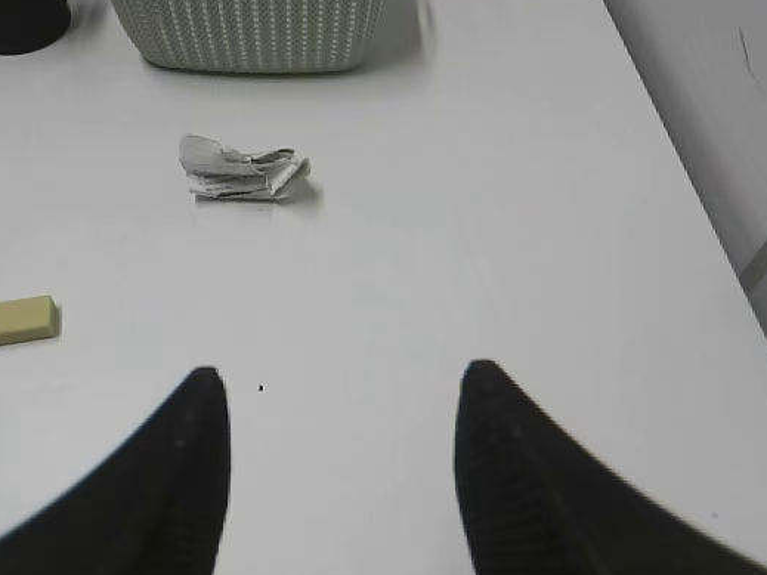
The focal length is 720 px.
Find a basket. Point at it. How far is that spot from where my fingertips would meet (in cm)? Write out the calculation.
Where the fingertips would meet: pixel (348, 423), depth ≈ 12.1 cm
Basket: pixel (260, 9), depth ≈ 46.2 cm
Forward = object depth - fingertip depth = 46.2 - 12.1 = 34.1 cm
Right of the fingertips ≈ -5.9 cm
Down from the fingertips ≈ -19.1 cm
Straight-line distance = √(forward² + right² + down²) = √(34.1² + (-5.9)² + (-19.1)²) = 39.5 cm
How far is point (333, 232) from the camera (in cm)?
42.7
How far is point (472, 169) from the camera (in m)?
0.462
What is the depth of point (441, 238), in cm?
42.7
